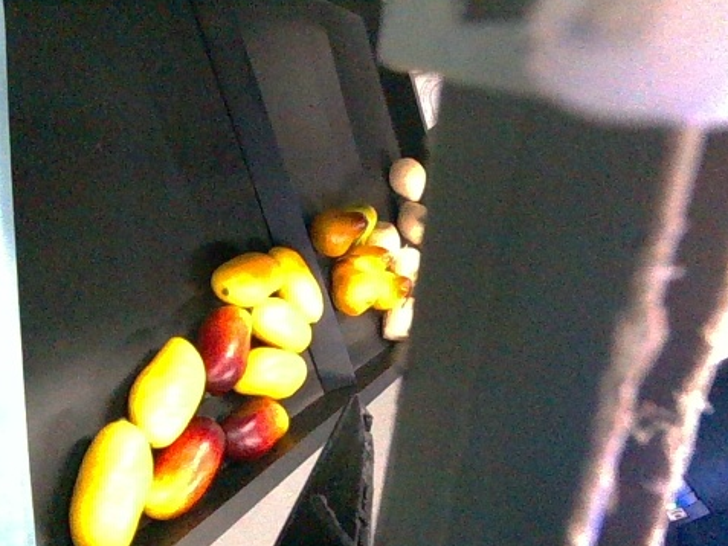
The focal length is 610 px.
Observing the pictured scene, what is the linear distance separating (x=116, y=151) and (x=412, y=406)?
0.619 metres

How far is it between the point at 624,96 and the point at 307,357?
2.563 feet

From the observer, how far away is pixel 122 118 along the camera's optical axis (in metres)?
0.629

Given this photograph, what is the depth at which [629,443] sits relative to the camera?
63 mm

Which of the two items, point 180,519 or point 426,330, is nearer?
point 426,330

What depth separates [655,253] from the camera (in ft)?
0.211

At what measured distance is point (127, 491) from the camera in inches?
18.50

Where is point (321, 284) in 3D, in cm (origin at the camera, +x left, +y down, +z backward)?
(5.8, 1.6, -81.5)

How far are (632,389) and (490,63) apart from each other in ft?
0.121

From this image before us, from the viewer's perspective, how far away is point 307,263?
0.818 m

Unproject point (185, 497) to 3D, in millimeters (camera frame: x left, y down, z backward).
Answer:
(163, 206, -537)

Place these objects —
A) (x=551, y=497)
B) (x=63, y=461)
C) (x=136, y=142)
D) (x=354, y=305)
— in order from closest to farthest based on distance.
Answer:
(x=551, y=497) < (x=63, y=461) < (x=136, y=142) < (x=354, y=305)

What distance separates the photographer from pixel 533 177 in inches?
2.52

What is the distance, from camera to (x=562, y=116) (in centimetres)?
6.4

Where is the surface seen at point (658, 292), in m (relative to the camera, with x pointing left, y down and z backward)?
(-0.030, 0.002, -0.064)

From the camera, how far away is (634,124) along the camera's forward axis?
6.4 centimetres

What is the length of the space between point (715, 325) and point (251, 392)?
0.656m

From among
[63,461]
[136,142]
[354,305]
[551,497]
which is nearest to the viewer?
[551,497]

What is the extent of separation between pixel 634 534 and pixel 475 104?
47 mm

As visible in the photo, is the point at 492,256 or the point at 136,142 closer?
the point at 492,256

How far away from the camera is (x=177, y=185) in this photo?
0.685 m

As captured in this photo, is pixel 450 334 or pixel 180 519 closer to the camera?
pixel 450 334
